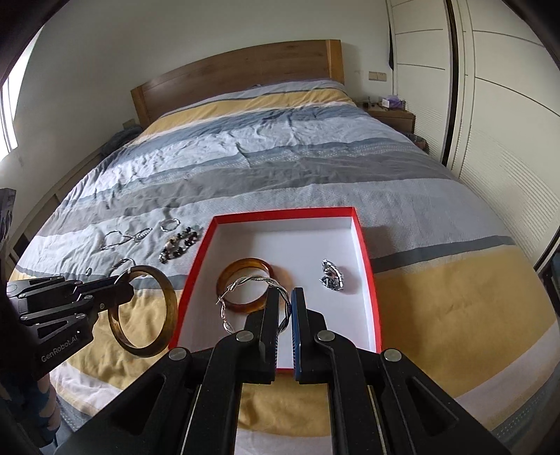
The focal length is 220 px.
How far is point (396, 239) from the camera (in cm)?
27.6
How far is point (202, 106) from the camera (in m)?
1.208
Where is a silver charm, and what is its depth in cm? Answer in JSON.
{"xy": [333, 280], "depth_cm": 24.4}
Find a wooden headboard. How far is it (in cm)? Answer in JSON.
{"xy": [238, 70], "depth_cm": 130.3}
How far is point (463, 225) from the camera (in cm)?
27.5
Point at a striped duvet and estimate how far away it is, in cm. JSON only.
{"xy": [465, 305], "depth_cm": 18.2}
